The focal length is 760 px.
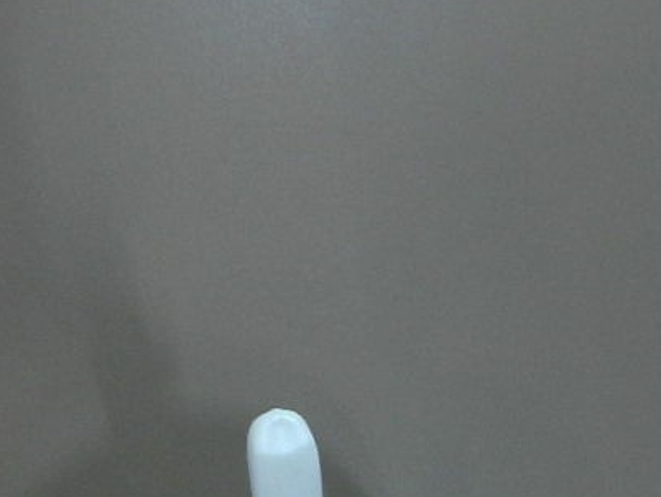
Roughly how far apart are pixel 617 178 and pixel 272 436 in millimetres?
159

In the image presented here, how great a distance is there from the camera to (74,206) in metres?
0.227

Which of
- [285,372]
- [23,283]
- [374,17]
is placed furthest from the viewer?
[374,17]

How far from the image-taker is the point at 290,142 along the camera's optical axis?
0.828ft

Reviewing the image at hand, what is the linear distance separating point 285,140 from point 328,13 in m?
0.047

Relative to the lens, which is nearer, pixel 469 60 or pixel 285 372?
pixel 285 372

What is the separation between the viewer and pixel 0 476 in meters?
0.215

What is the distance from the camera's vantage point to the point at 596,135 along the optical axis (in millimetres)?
287

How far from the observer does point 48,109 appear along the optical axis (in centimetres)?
22.7

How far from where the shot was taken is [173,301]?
0.773 feet

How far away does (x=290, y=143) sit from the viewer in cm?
25.2

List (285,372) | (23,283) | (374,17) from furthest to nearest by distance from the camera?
1. (374,17)
2. (285,372)
3. (23,283)

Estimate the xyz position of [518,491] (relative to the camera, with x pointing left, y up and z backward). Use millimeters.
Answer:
(-64, -82, -265)

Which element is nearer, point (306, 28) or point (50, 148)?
point (50, 148)

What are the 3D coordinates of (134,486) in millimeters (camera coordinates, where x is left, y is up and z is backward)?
(59, -71, -226)

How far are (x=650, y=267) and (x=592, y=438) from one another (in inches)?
2.61

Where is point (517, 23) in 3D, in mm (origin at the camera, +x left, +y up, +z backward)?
(-68, 82, -283)

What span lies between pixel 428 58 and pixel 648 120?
0.089m

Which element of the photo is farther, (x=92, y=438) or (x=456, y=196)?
(x=456, y=196)

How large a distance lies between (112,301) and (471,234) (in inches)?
4.93

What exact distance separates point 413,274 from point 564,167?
0.071 metres

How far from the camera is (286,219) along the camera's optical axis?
0.250 metres

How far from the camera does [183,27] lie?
243 millimetres
